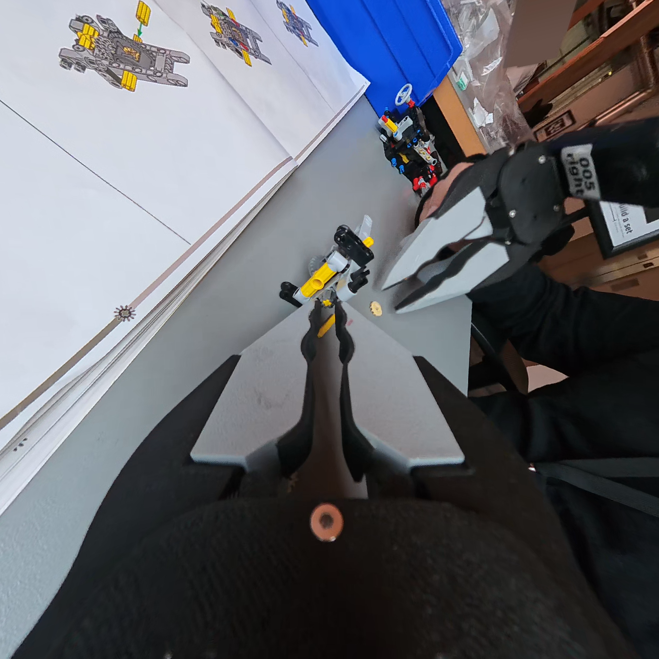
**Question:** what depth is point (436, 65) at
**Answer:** Depth: 31.6 centimeters.

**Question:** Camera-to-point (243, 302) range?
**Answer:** Close to 14.7 centimeters.

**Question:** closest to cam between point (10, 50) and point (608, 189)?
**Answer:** Should be point (10, 50).

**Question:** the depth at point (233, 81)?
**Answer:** I'd say 18.8 centimeters.

